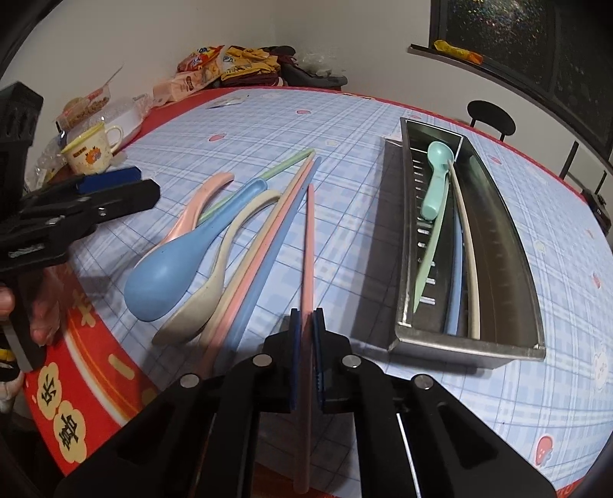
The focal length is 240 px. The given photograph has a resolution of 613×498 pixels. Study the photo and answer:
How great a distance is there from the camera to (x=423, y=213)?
0.181 meters

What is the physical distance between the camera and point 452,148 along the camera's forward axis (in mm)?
247

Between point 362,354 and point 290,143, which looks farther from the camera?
point 290,143

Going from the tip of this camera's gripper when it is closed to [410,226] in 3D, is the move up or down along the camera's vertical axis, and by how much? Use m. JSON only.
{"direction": "up", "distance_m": 0.052}

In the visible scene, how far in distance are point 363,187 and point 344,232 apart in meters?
0.065

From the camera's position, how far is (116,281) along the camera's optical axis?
0.149 m

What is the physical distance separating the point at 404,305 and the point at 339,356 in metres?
0.035

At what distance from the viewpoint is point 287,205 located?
0.621ft

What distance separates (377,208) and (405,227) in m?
0.073

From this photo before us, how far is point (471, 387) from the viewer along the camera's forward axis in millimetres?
98

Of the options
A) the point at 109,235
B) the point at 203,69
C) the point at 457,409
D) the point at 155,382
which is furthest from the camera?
the point at 203,69

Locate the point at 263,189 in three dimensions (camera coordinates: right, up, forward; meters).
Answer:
(-0.036, 0.058, 0.200)

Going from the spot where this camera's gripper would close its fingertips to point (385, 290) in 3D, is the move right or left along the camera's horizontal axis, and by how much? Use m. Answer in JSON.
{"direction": "right", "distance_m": 0.050}

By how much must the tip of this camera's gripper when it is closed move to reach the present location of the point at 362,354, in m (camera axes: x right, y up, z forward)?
(0.030, -0.018, -0.010)

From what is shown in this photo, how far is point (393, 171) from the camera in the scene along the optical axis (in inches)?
9.18

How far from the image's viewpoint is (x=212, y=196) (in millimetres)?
210

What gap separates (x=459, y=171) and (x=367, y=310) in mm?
234

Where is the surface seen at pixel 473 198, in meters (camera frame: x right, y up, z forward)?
(0.178, 0.059, 0.197)

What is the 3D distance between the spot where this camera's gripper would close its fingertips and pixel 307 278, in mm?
30

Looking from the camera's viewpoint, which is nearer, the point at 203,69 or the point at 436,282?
the point at 436,282

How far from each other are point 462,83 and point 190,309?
133.7cm

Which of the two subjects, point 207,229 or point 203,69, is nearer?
point 207,229

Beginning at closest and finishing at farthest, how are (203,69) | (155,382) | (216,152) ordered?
1. (155,382)
2. (216,152)
3. (203,69)

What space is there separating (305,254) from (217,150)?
212mm

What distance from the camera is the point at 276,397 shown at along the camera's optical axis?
0.067 m

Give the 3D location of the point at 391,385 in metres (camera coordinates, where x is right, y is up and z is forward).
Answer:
(0.029, -0.043, 0.065)

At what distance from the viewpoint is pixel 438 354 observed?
98 mm
